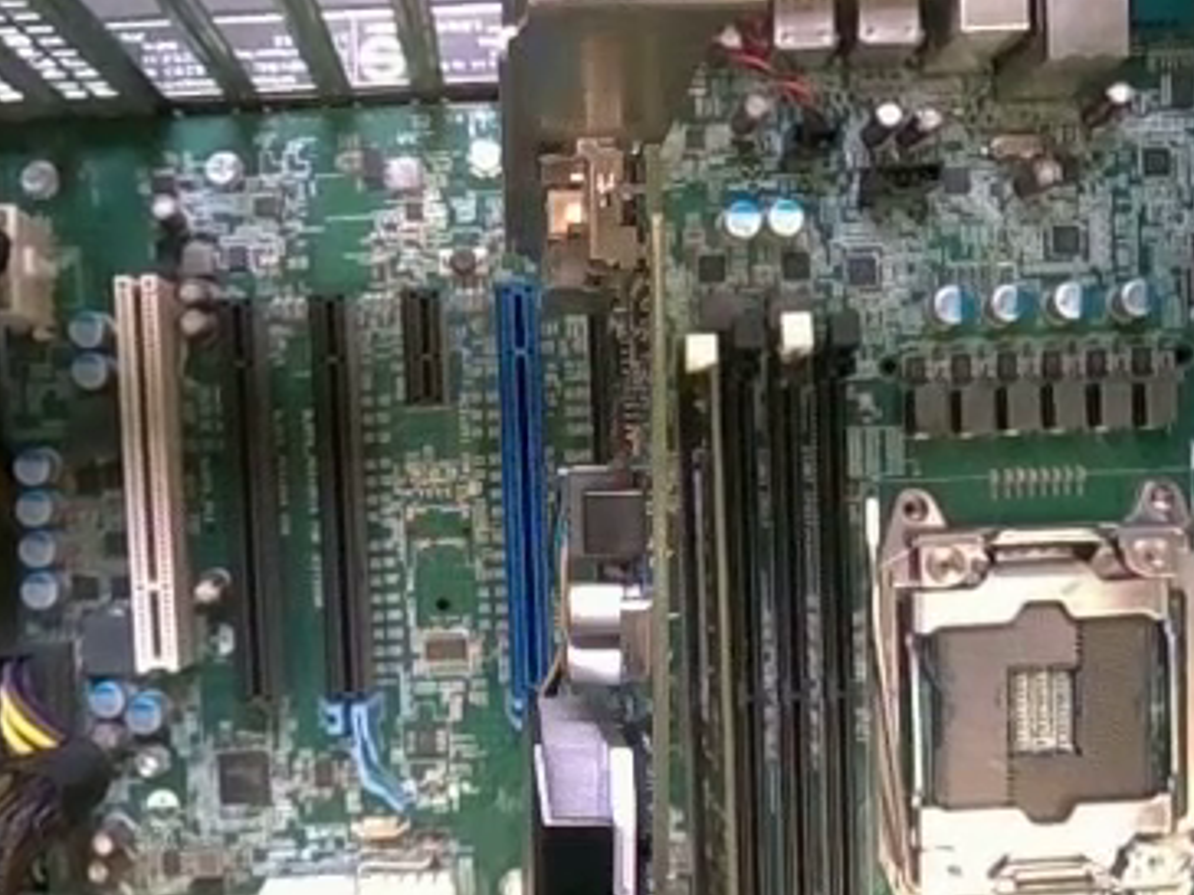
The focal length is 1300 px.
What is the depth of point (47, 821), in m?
0.227
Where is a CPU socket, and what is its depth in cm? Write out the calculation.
Location: (1038, 650)
Edges: (1036, 528), (1048, 888)
Size in the image = sqrt((1048 - 1036)**2 + (888 - 528)**2) = 360 px
True size ~ 8.2 cm
Depth = focal length * true size / size in the image = 1300 * 8.2 / 360 = 29.6 cm
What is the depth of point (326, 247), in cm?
28.7
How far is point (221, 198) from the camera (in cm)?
28.6
